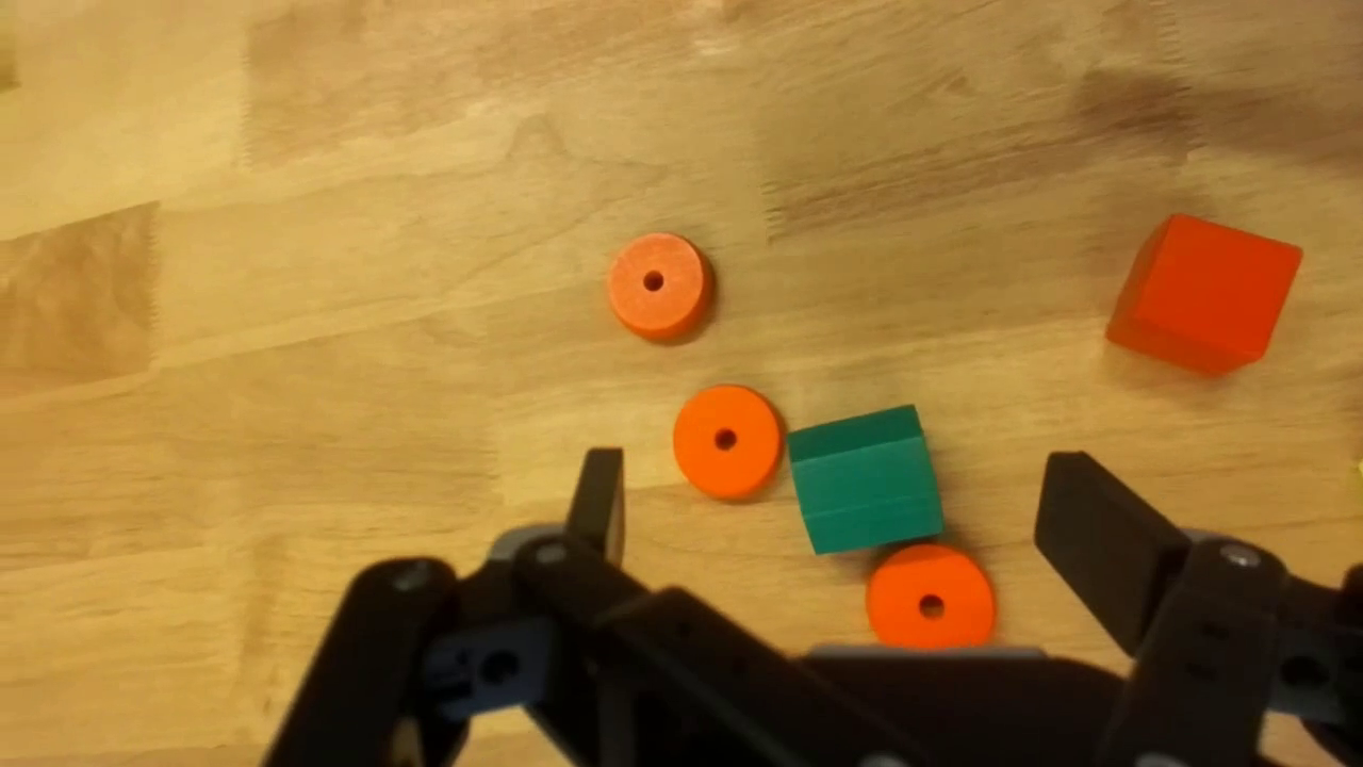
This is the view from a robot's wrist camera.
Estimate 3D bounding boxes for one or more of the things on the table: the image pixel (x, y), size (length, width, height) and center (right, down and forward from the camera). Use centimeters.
red cube: [1202, 296]; [3.6, 3.6, 2.9]; [14.3, -2.3, 22.1] cm

